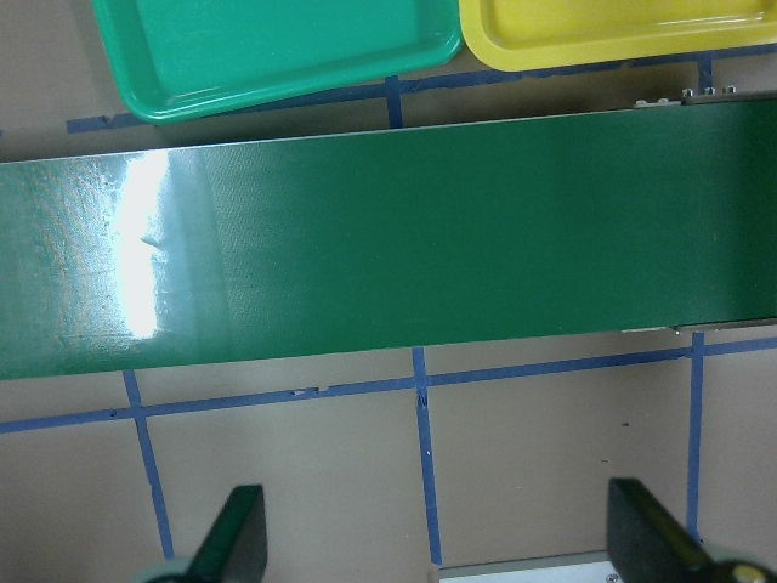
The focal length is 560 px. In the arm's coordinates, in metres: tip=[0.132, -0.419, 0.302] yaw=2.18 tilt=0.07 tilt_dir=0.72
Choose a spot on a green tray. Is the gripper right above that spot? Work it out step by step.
Green tray: at (187, 60)
Where the gripper would land: (406, 313)
Error right in the picture ~ -0.157 m
Error up in the picture ~ 0.183 m
Picture right, in the arm's axes = (cos(yaw), sin(yaw)) = (cos(2.18), sin(2.18)) = (-0.572, 0.820)
Picture up, in the arm's axes = (-sin(yaw), cos(yaw)) = (-0.820, -0.572)
Move = error right * picture right + error up * picture up = -0.157 * (-0.572, 0.820) + 0.183 * (-0.820, -0.572) = (-0.060, -0.233) m
New position = tip + move = (0.132, -0.419) + (-0.060, -0.233) = (0.072, -0.652) m
Distance to move = sqrt((-0.060)**2 + (-0.233)**2) = 0.241 m
Lined up (within 0.02 m)? 0.241 >= 0.02, so no
